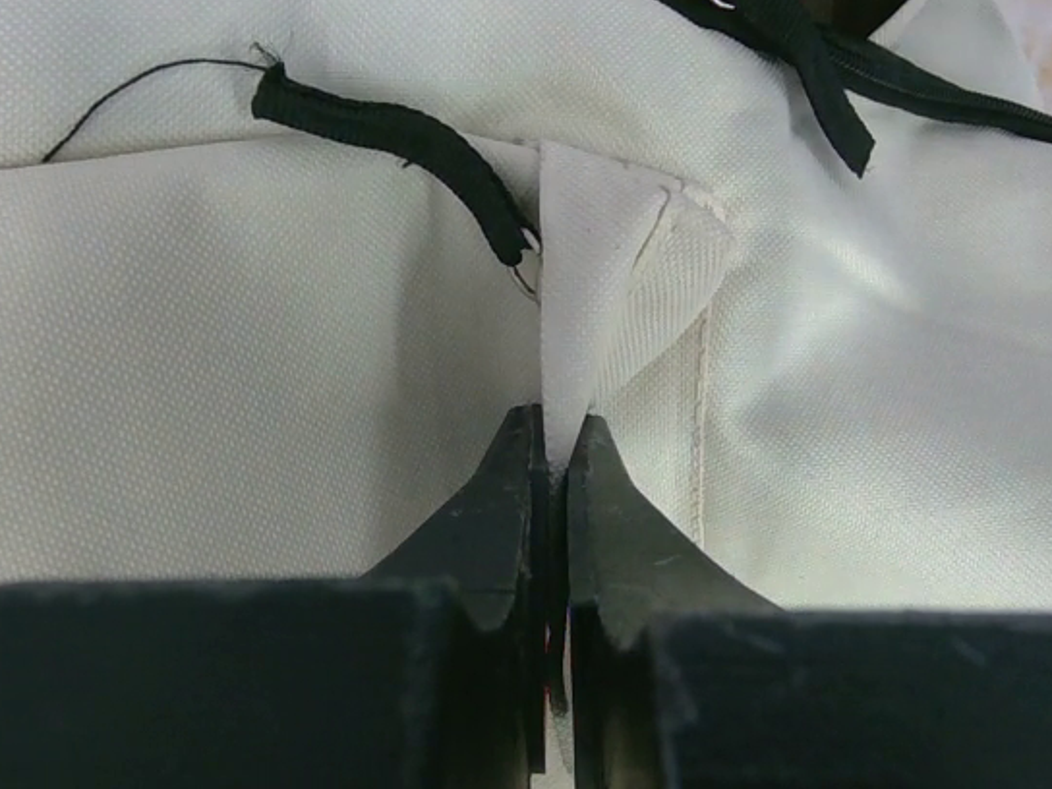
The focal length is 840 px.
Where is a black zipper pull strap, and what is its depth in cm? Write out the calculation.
Pixel: (387, 126)
Edges: (265, 71), (535, 230)
Apparent size = √((535 - 265)² + (230 - 71)²) = 313 px
True size ≈ 4.8 cm
Depth = focal length · true size / apparent size = 840 · 4.8 / 313 = 12.9 cm
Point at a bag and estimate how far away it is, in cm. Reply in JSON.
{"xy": [159, 356], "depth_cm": 12.1}
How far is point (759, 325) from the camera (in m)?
0.152
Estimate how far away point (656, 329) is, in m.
0.140
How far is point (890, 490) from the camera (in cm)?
15.5
